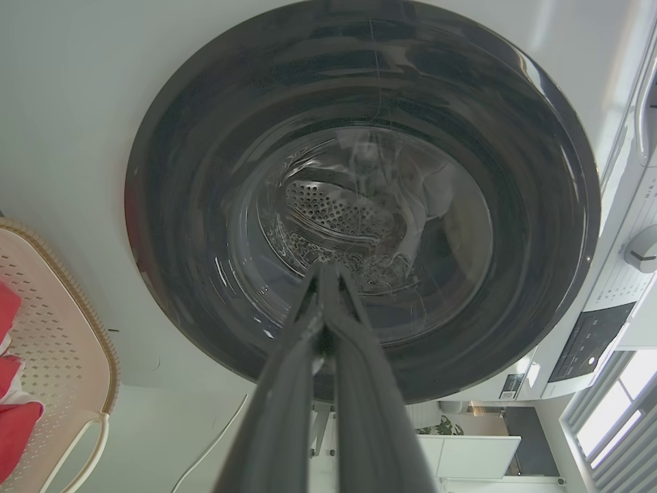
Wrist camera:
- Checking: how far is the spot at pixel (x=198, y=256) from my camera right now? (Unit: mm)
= 392
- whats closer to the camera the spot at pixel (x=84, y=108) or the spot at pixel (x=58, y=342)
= spot at pixel (x=84, y=108)
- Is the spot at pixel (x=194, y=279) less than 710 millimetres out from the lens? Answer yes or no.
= yes
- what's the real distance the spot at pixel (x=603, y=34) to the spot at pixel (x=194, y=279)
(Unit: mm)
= 457
